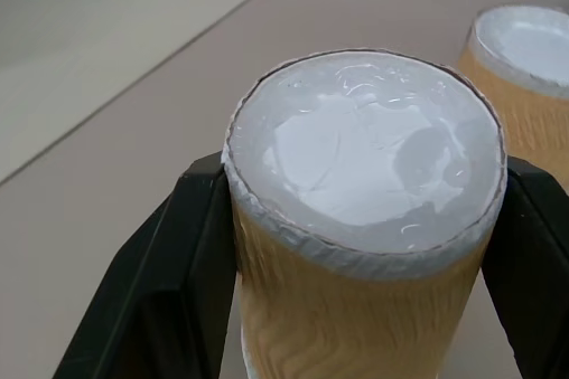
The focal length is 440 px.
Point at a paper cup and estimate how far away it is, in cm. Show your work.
Location: (365, 159)
Edge pixels: (235, 225), (494, 221)
Size in pixels = sqrt((494 - 235)**2 + (225 - 221)**2) = 259 px
Actual size ~ 4.4 cm
Depth = focal length * actual size / size in pixels = 440 * 4.4 / 259 = 7.5 cm
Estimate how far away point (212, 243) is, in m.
0.069
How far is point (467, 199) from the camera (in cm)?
7.2
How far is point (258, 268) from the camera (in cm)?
7.7
